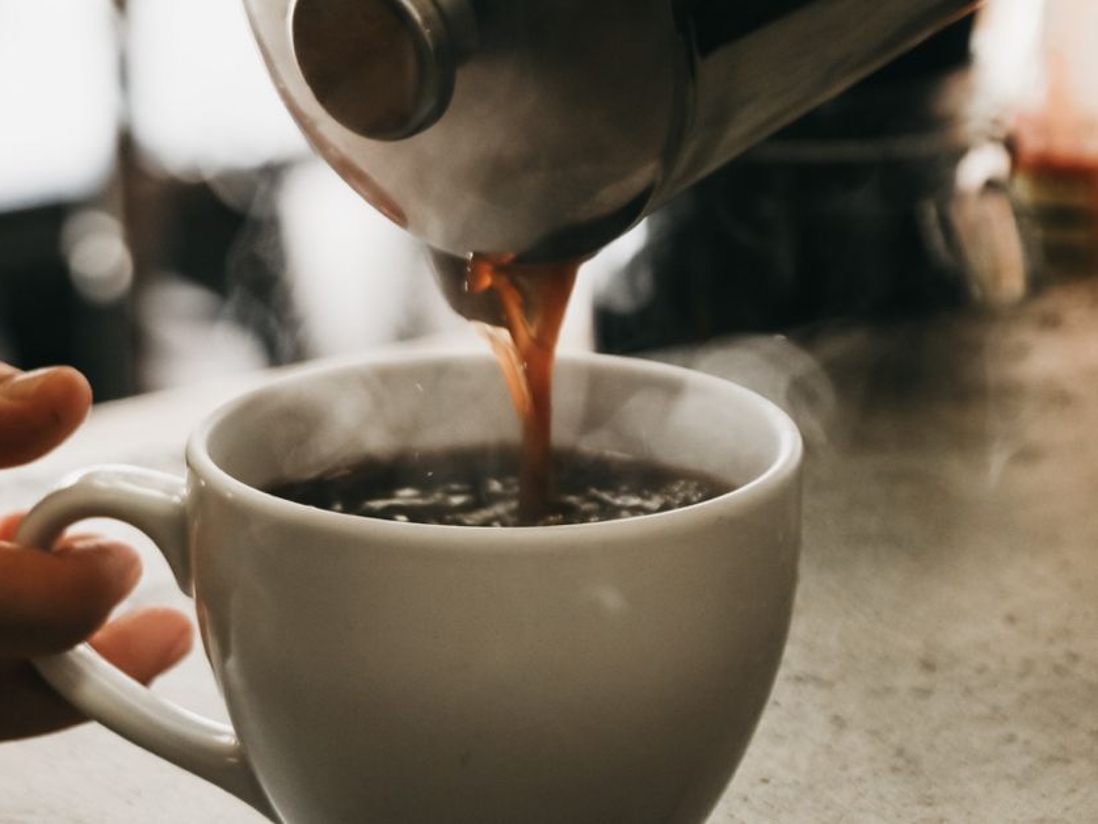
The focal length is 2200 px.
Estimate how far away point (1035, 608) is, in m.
0.433
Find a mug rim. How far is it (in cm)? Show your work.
Position in the image: (488, 535)
Edges: (185, 457), (800, 457)
Size in the image = 800 − 185 = 615 px
True size ≈ 9.5 cm
Depth = focal length × true size ÷ size in the image = 2200 × 9.5 ÷ 615 = 34.0 cm
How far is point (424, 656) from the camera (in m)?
0.323
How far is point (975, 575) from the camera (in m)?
0.449
